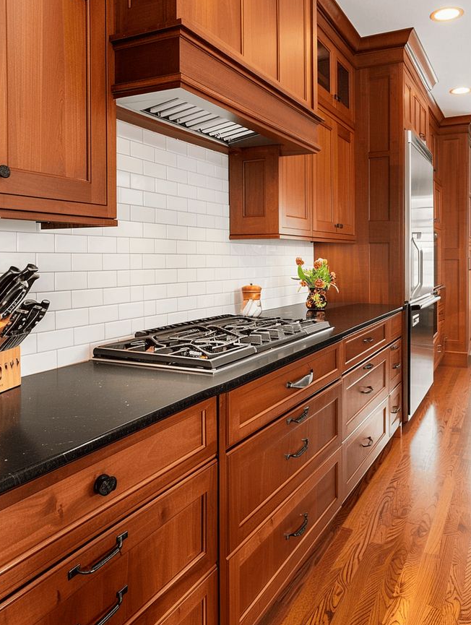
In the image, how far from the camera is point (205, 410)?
56.4 inches

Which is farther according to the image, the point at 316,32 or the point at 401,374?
the point at 401,374

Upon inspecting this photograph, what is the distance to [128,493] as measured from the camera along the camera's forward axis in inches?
45.9

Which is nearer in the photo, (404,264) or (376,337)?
(376,337)

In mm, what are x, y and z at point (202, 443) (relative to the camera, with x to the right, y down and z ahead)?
(-86, 342, 1428)

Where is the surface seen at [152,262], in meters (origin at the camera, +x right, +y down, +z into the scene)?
(-0.35, -0.21, 2.26)

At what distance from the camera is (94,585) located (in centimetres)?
108

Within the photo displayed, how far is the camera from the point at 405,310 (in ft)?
12.6

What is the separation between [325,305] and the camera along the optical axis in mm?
3393

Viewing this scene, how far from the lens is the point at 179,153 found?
242 cm

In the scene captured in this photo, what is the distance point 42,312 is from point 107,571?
0.67m

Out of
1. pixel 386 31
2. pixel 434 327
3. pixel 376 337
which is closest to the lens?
pixel 376 337

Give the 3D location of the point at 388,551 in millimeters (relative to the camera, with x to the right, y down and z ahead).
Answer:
(653, 1021, 2347)

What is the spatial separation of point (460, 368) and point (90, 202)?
18.0ft

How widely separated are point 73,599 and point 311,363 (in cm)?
127

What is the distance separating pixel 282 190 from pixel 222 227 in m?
0.37

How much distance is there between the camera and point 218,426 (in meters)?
1.49

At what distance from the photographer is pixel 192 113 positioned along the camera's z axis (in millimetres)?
2068

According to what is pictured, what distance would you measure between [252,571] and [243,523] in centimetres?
19

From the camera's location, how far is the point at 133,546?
119 centimetres

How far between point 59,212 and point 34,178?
0.11m

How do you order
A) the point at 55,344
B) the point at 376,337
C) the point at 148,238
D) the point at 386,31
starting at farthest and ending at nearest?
the point at 386,31 → the point at 376,337 → the point at 148,238 → the point at 55,344

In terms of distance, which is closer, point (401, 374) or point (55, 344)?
point (55, 344)
